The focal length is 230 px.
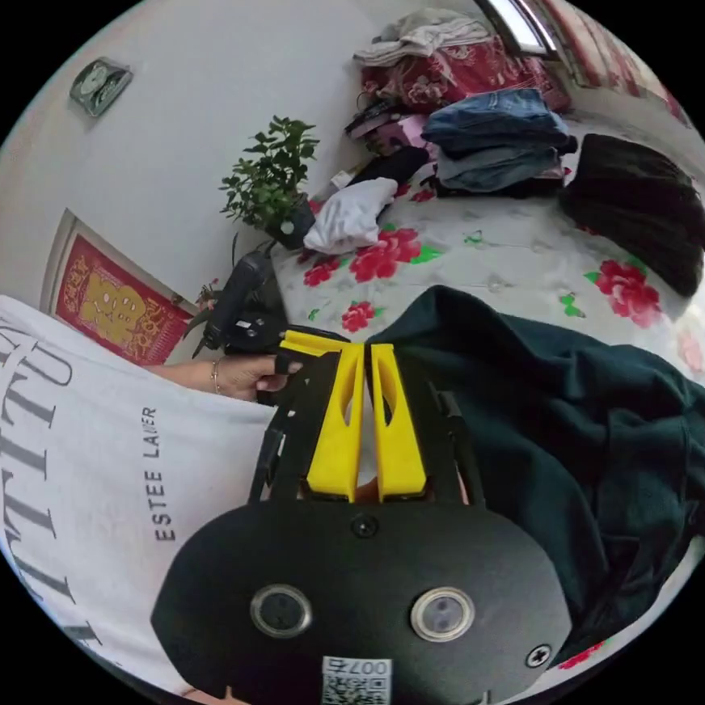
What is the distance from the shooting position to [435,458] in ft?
0.21

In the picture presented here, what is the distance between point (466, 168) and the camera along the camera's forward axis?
19.59 inches

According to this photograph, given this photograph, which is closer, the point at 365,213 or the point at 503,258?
the point at 503,258

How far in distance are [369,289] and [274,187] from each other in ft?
1.80

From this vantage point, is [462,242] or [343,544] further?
[462,242]

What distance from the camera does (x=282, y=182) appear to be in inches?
29.01

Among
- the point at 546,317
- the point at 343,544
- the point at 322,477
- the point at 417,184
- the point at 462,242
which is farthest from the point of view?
the point at 417,184

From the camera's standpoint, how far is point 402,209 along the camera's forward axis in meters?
0.73

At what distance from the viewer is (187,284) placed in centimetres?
130.0

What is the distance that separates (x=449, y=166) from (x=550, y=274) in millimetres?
462

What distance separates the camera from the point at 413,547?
0.04m

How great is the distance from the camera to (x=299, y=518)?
4.6 centimetres

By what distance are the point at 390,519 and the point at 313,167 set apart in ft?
5.01

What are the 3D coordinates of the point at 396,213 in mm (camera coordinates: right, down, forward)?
(162, -506, 736)

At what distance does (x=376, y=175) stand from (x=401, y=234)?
0.47m

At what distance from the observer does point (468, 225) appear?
55.6 centimetres

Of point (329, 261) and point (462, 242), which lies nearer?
point (462, 242)

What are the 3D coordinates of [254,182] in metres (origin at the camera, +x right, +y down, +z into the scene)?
(-0.384, -0.662, 0.692)

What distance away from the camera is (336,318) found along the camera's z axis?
634 mm

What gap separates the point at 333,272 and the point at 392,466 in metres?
0.78

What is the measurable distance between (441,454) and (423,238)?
699mm

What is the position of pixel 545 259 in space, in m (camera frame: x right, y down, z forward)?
(0.448, -0.214, 0.388)

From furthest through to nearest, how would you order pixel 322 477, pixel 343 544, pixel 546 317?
pixel 546 317
pixel 322 477
pixel 343 544
